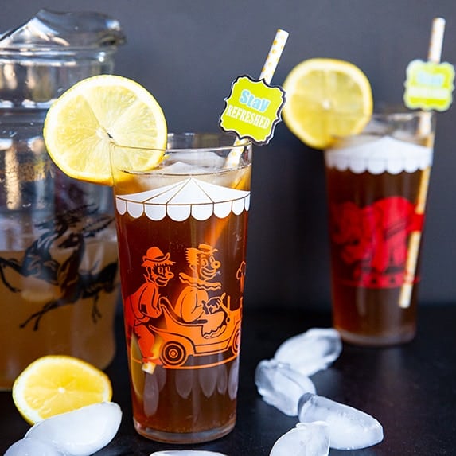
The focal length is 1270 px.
Query: what is distance of the lemon slice near (103,126) to the camera
Measure in cm. Roughly is fine.
Result: 66
Query: Which is the closer of the two, the paper straw near (425,173) or the glass of iced tea near (185,284)?
Result: glass of iced tea
Query: Relative to the camera, is the green drink tag near (252,109) nearer than the surface at (383,15)? Reply YES or NO.
Result: YES
Query: How far apart, point to point, are the glass of iced tea near (185,284) and the green drink tag near (252,109), in cm? Roughly is fine.
Result: 9
